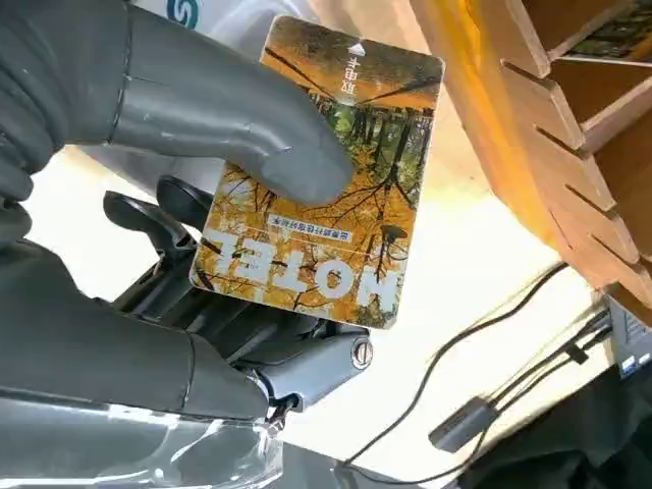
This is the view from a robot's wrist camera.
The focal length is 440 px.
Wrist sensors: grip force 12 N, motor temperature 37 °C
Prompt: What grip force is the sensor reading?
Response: 12 N

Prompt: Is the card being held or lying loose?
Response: It is being held by the robotic hand.

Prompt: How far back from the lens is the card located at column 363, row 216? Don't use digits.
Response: Five inches

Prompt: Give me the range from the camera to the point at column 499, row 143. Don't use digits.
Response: Eight inches

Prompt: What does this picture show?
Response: A dark grey robotic hand holds a hotel card with an autumn forest design above a light surface, with black cables and a slotted wooden object nearby.

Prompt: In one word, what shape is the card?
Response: Rectangular

